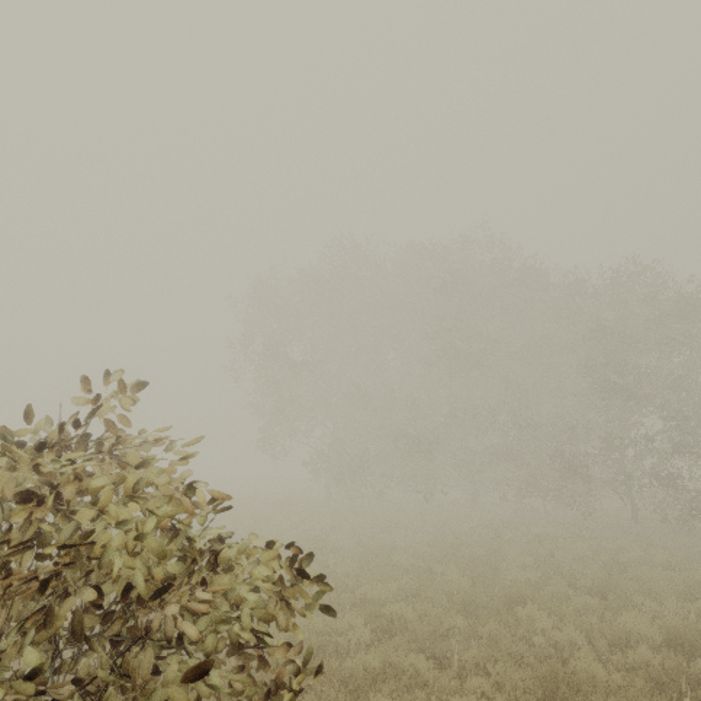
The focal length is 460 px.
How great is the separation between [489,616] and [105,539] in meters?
8.32

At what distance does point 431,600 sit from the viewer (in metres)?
9.41

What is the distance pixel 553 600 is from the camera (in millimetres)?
10328

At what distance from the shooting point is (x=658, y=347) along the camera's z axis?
20.6 metres

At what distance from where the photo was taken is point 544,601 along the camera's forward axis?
904 centimetres

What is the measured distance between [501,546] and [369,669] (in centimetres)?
944

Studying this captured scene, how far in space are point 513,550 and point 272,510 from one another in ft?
49.4

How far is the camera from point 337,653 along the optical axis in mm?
7743

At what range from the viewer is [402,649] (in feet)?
21.7

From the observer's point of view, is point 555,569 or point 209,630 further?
point 555,569

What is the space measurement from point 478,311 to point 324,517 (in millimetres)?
13445

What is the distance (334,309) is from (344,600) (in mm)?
23124

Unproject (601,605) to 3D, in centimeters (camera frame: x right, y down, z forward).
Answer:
(538, 550, 970)

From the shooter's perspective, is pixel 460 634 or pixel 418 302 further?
pixel 418 302

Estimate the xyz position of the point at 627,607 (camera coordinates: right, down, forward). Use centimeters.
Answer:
(566, 527, 925)

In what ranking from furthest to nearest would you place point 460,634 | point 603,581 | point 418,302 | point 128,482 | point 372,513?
point 418,302, point 372,513, point 603,581, point 460,634, point 128,482

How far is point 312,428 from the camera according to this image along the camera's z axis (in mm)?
29156

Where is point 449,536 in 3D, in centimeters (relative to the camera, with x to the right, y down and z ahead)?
(376, 713, 1732)

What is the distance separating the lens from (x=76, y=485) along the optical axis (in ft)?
10.3

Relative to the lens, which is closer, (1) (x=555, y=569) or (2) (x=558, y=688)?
(2) (x=558, y=688)

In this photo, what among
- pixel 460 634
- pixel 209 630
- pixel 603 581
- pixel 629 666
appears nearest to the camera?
pixel 209 630

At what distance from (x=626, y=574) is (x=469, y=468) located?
45.2 feet
